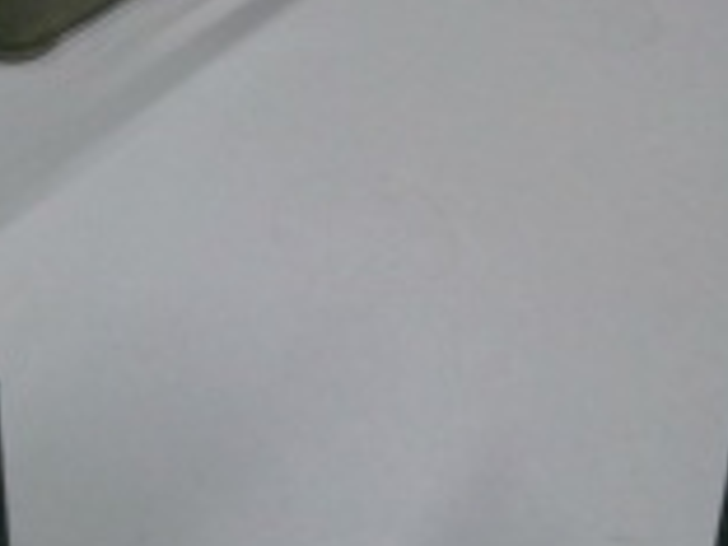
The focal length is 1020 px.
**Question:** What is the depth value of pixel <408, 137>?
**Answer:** 0.246 m

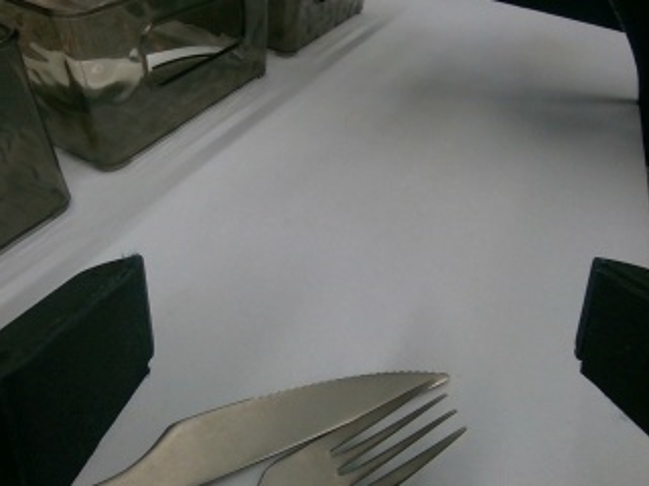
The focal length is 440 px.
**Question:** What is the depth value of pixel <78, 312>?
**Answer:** 0.066 m

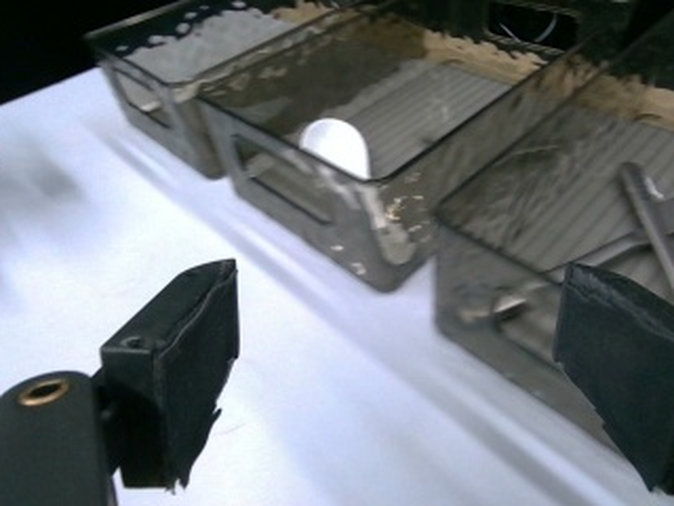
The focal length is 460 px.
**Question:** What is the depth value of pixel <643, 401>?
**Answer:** 0.070 m

